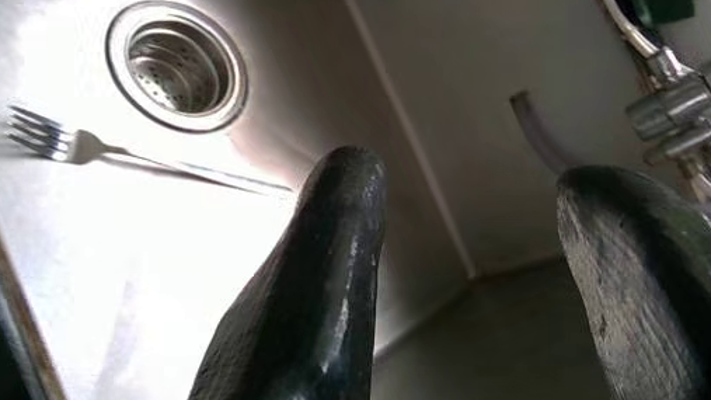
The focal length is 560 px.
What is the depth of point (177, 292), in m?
0.338
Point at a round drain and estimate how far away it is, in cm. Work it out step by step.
Location: (174, 62)
Edge pixels: (108, 31), (244, 99)
Size in pixels = √((244 − 108)² + (99 − 31)²) = 152 px
Physical size ≈ 10.4 cm
Depth = focal length × physical size / size in pixels = 560 × 10.4 / 152 = 38.3 cm
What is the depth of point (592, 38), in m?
0.420
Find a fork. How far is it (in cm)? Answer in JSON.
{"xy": [41, 135], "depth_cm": 31.7}
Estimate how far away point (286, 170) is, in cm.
44.0
